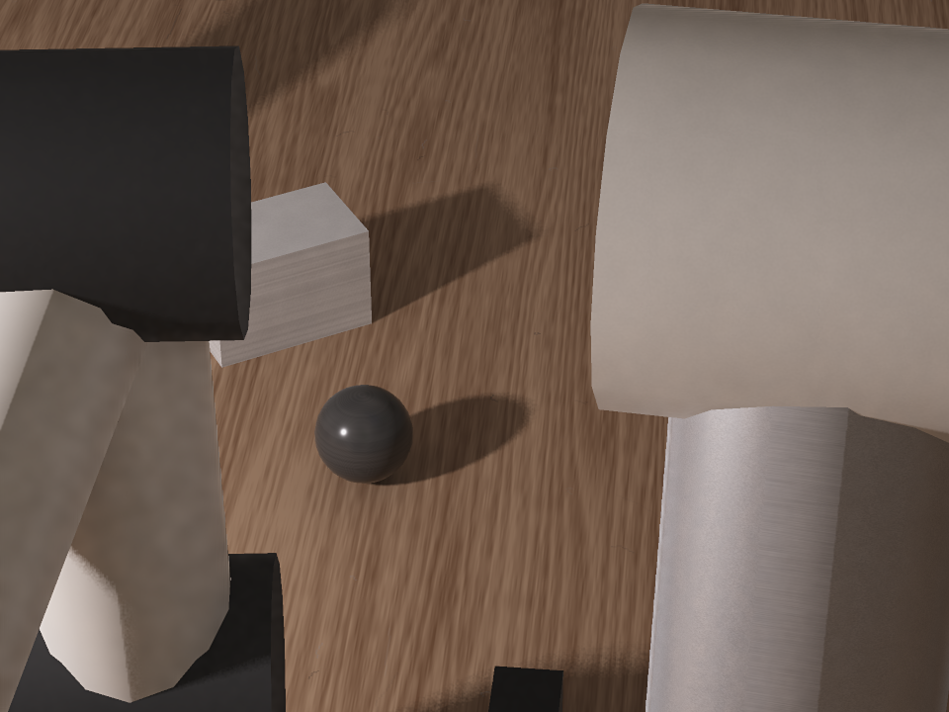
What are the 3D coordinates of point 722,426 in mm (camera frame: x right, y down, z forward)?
(61, 17, 630)

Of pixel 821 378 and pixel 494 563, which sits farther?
pixel 494 563

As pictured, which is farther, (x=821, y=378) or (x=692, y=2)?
(x=692, y=2)

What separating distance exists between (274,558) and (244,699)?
0.052 metres

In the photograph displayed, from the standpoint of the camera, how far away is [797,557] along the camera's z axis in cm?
62.9

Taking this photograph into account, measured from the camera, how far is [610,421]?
107.0 cm

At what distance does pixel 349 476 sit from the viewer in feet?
3.353

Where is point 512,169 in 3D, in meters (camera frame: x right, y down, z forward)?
(0.018, -0.090, 1.232)

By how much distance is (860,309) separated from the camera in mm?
593

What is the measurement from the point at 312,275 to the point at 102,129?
18.10 inches

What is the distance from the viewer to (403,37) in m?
1.339

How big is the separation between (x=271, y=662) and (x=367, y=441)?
25.4 cm

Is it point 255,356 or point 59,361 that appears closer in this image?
point 59,361

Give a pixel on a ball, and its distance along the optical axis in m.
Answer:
(364, 433), 1.012 m

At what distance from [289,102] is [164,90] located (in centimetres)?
64.2

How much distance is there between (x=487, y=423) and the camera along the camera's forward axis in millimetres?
1070

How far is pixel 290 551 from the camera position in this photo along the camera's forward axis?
1004 mm

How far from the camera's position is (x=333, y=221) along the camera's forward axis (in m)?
1.107
